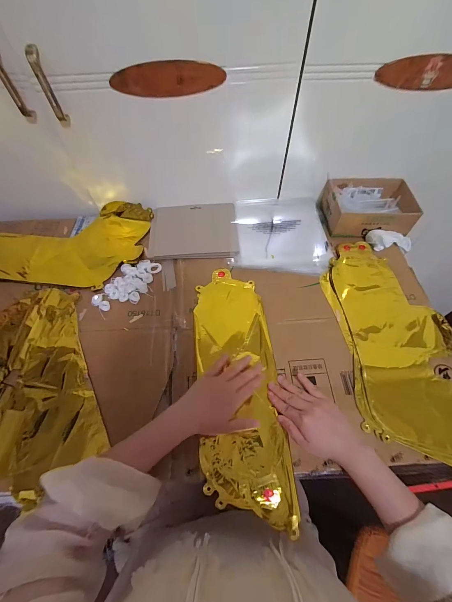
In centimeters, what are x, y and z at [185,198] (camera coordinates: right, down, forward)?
(-10.4, -26.7, 69.0)

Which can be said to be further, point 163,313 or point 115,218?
point 115,218

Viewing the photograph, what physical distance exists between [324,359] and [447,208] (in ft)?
3.422

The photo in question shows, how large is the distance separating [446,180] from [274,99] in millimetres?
891

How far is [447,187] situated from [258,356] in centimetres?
112.9

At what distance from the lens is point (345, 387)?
0.456 meters

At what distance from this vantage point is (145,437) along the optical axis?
0.363 meters

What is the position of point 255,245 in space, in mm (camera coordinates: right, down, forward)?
(67, -128, 608)

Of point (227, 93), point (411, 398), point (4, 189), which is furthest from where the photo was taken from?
point (4, 189)

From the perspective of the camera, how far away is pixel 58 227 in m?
0.647

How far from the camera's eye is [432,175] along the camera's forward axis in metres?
1.062

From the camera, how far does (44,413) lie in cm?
43.4

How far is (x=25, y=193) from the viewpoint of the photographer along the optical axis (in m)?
0.894

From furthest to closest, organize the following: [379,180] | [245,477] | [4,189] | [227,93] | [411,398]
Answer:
[4,189] → [379,180] → [227,93] → [411,398] → [245,477]

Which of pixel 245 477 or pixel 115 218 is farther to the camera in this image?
pixel 115 218

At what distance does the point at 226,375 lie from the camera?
0.424 meters

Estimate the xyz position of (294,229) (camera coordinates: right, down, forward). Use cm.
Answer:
(16.4, -17.1, 63.2)

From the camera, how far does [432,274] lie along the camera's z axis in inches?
47.37

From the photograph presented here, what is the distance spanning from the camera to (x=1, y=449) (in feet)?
1.343

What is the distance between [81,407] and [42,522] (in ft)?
0.557

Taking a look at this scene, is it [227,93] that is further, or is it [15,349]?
[227,93]

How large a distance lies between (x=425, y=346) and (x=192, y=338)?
0.431 metres

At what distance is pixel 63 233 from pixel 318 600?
768 millimetres
